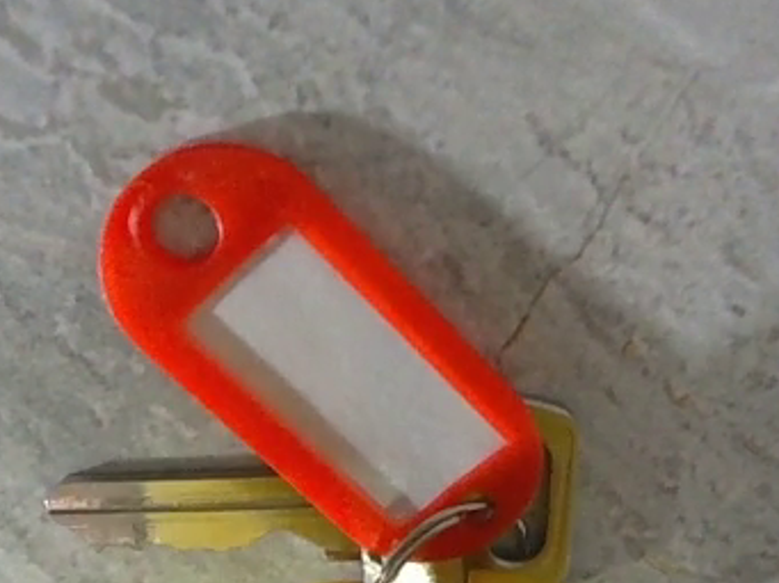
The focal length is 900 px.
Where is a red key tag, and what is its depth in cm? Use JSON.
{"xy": [282, 321], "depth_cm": 8.1}
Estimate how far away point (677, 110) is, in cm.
8.0
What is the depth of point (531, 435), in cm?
8.6
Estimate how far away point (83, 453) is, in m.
0.09
